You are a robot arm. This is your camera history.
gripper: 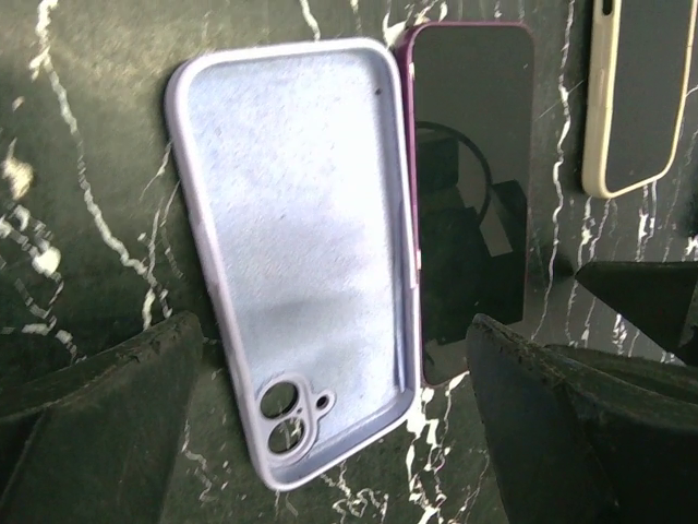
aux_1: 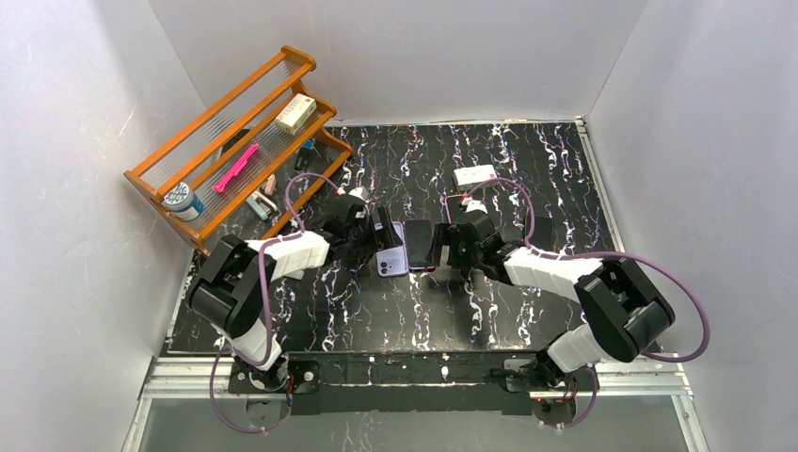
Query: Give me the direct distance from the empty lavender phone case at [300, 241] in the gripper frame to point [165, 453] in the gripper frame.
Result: Somewhere around 7.6 cm.
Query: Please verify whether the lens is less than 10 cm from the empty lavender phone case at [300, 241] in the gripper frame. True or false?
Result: False
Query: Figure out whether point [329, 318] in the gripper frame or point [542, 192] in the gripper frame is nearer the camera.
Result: I'd say point [329, 318] in the gripper frame.
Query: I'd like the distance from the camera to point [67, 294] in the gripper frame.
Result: Approximately 12.6 cm.
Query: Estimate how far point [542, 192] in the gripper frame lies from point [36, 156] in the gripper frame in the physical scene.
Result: Straight line: 21.0 cm.
